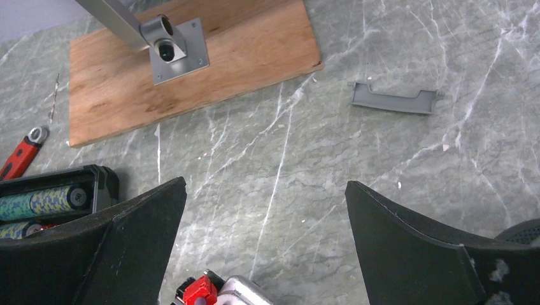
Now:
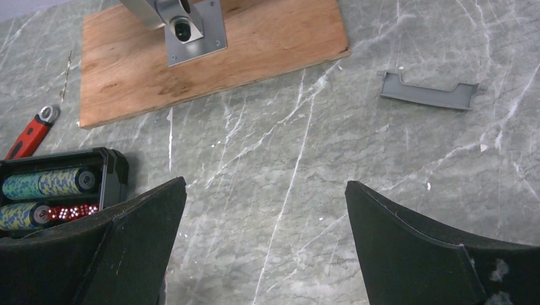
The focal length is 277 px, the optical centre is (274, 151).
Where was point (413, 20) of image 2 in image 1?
[378, 34]
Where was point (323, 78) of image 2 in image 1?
[300, 90]
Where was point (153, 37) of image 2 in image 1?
[139, 58]
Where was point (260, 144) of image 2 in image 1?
[243, 154]
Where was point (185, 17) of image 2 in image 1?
[168, 39]
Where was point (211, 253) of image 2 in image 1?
[201, 260]
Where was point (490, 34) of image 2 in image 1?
[445, 45]
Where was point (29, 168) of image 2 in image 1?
[20, 189]
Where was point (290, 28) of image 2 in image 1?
[267, 45]
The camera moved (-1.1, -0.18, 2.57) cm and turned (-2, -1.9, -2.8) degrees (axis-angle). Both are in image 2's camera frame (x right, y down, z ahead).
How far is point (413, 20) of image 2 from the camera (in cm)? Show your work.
Same point in image 1: (378, 34)
Lens distortion: small
Without the rotation = (378, 34) rotated by (2, 1.9, 2.8) degrees = (396, 26)
Parallax in x = 396 - 413 = -17 px
Pixels from centre = 396 - 274 = 122 px
Depth = (focal length · move right - pixels from centre · move ahead) / parallax = (277 · (-1.1) - 122 · 2.57) / (-17) = (-304.7 - 313.54) / (-17) = -618.24 / (-17) = 36.4 cm
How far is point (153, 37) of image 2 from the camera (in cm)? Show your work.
Same point in image 1: (139, 58)
Lens distortion: small
Without the rotation = (139, 58) rotated by (2, 1.9, 2.8) degrees = (153, 42)
Parallax in y = 42 - 37 = 5 px, too small to triangulate
Depth ≈ 45.3 cm
